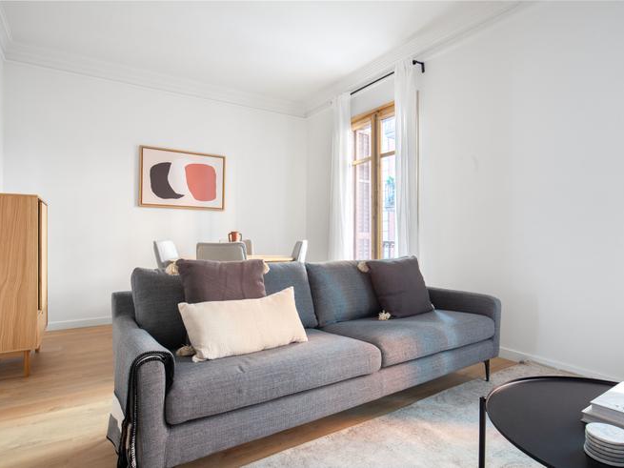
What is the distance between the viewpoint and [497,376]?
2.64 metres

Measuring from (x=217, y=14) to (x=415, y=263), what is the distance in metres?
2.67

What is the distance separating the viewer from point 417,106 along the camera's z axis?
3.87 m

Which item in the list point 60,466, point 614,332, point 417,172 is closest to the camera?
point 60,466

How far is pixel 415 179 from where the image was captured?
381cm

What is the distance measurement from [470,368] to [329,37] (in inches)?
124

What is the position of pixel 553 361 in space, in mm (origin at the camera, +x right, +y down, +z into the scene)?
(1742, 918, 2791)

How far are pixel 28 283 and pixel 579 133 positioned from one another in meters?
3.87

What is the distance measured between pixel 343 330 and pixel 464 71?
2571 millimetres

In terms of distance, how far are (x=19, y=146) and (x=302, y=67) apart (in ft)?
9.83

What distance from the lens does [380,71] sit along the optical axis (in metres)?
4.28

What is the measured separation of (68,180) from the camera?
168 inches

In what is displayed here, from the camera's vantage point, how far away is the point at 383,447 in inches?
69.1

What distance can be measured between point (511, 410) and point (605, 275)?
1.76 meters

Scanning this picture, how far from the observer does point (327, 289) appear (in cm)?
253

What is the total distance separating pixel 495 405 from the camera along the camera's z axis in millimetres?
1344

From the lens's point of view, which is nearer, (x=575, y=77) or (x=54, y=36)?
(x=575, y=77)

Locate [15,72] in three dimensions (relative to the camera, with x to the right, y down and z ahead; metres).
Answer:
(-2.93, -1.60, 4.04)

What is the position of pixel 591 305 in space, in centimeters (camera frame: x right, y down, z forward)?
(187, 48, 259)

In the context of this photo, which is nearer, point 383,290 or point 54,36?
point 383,290

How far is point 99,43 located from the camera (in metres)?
3.96

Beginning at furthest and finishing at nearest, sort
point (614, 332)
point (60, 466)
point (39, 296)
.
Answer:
point (39, 296), point (614, 332), point (60, 466)
